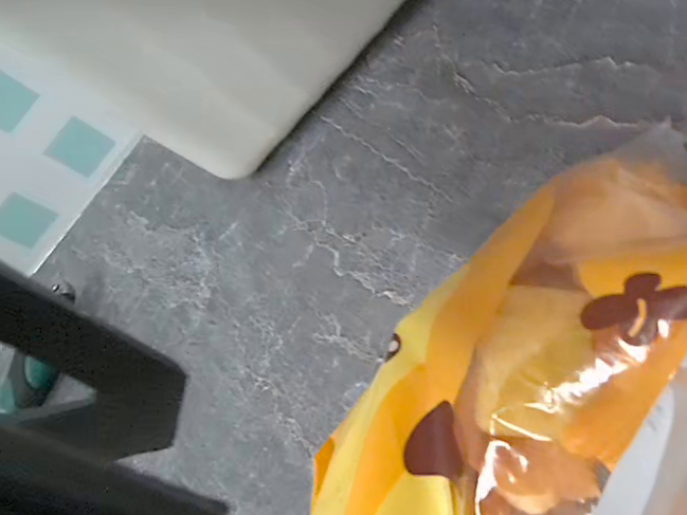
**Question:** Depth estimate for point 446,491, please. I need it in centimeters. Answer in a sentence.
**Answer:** I'd estimate 15.2 centimetres.

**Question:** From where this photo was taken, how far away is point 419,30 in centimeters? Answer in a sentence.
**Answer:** It's about 31.5 centimetres away.

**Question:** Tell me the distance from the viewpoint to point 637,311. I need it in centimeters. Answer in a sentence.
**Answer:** I'd say 14.2 centimetres.

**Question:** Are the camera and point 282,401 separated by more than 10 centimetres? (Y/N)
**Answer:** Y

